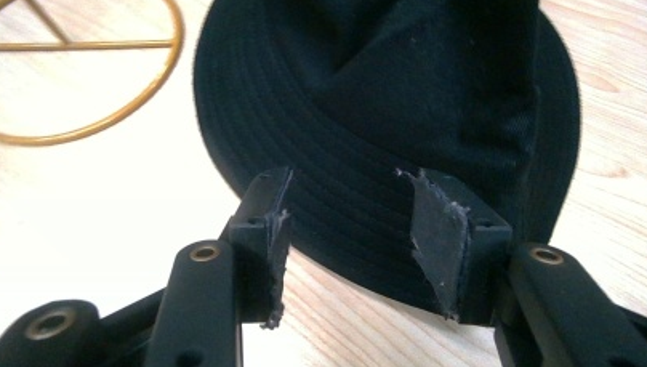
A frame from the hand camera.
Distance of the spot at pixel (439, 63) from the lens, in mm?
About 132 mm
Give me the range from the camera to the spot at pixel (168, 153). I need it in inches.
About 8.4 in
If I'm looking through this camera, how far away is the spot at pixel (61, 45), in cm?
About 24.5 cm
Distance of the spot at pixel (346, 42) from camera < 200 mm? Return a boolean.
True
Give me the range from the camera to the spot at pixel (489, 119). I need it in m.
About 0.126 m
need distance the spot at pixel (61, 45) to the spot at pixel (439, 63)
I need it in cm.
About 26.4 cm
